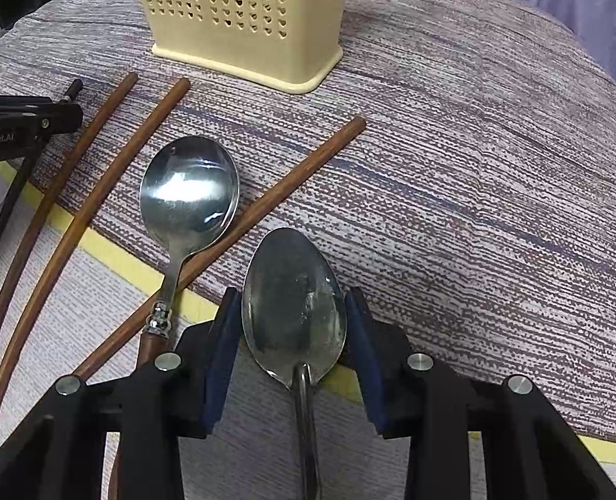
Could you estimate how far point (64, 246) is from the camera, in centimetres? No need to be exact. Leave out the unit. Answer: 13
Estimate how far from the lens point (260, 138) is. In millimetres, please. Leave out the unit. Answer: 167
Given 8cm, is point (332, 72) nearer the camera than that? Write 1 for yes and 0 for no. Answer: 0
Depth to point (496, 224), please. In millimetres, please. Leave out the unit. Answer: 148
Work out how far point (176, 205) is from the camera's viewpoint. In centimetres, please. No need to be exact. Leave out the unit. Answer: 12
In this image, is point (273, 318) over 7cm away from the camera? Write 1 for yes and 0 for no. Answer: 1
